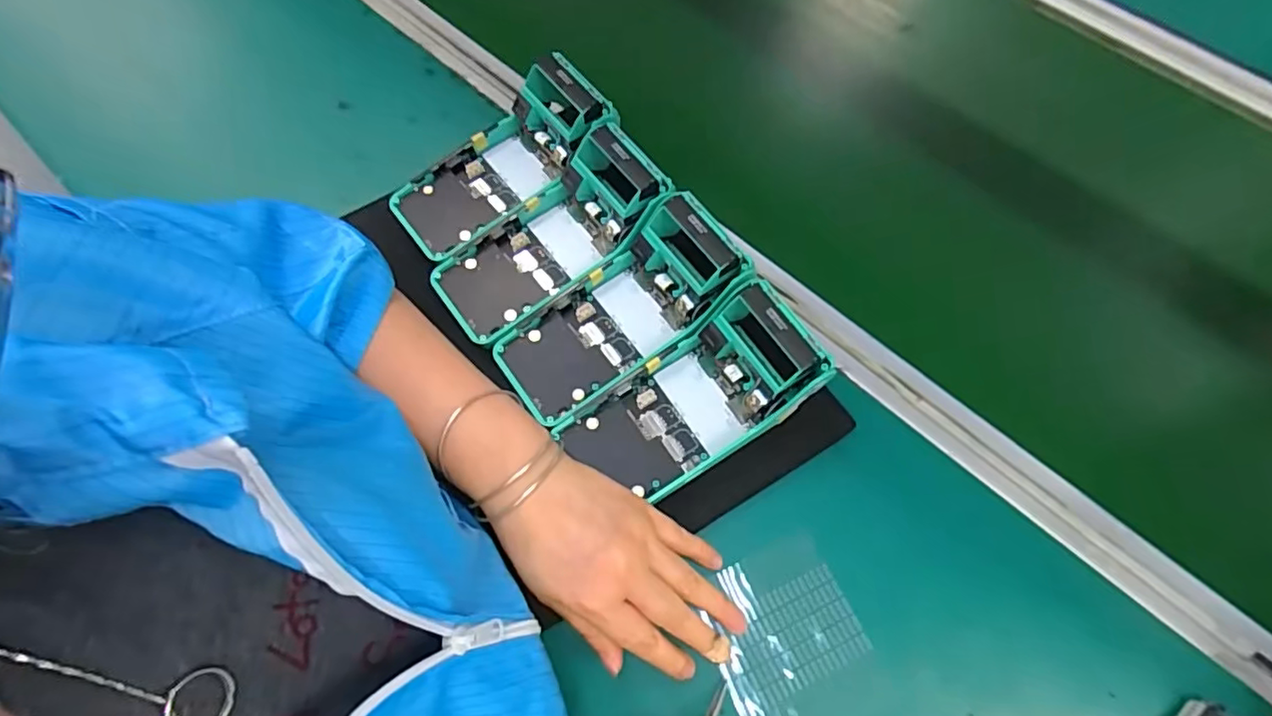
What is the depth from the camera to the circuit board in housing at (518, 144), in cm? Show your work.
Opposite edges: (416, 244), (589, 81)
Physical size across the view: about 17.7 cm
Apparent size = sqrt((589 - 416)^2 + (244 - 81)^2) = 238 px
Focal length: about 610 px
Distance from the camera = focal length * physical size / apparent size = 610 * 17.7 / 238 = 45.4 cm
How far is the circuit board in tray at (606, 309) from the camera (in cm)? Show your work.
Opposite edges: (523, 402), (723, 229)
Physical size across the view: about 18.3 cm
Apparent size = sqrt((723 - 523)^2 + (402 - 229)^2) = 264 px
Distance from the camera = focal length * physical size / apparent size = 610 * 18.3 / 264 = 42.3 cm
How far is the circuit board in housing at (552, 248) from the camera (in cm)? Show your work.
Opposite edges: (458, 321), (645, 155)
Physical size across the view: about 18.3 cm
Apparent size = sqrt((645 - 458)^2 + (321 - 155)^2) = 250 px
Distance from the camera = focal length * physical size / apparent size = 610 * 18.3 / 250 = 44.7 cm
